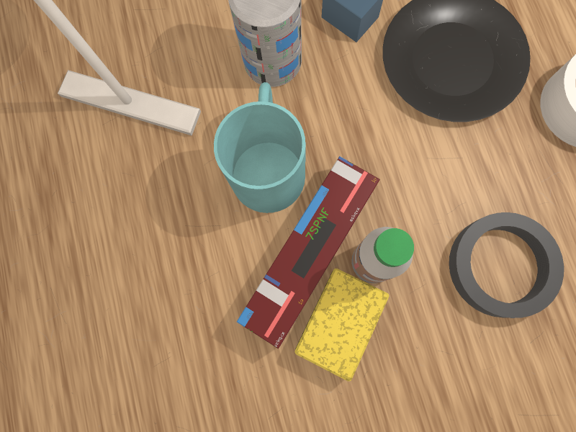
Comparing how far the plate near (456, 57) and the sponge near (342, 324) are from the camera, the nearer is the sponge.
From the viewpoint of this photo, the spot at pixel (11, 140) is 52.7 centimetres away.
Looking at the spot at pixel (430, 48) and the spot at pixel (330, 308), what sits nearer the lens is the spot at pixel (330, 308).
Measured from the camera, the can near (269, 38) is 43.1 centimetres away.
